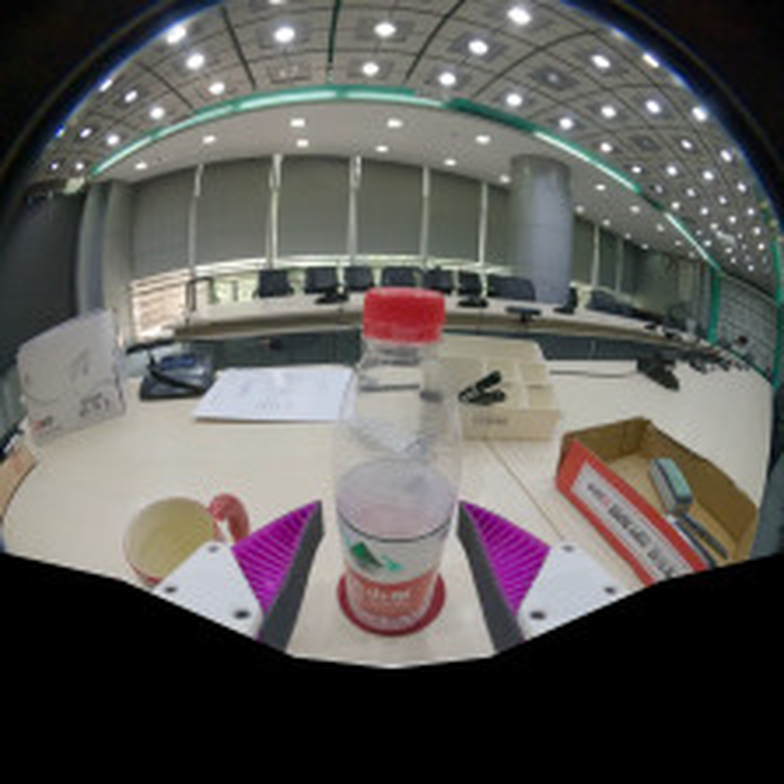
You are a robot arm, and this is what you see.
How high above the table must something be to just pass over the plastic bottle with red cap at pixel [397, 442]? 22.6 centimeters.
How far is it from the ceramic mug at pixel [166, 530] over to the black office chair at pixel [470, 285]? 594.1 centimeters.
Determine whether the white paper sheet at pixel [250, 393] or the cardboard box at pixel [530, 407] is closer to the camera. The cardboard box.
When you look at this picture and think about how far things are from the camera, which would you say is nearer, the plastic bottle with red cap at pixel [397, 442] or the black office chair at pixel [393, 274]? The plastic bottle with red cap.
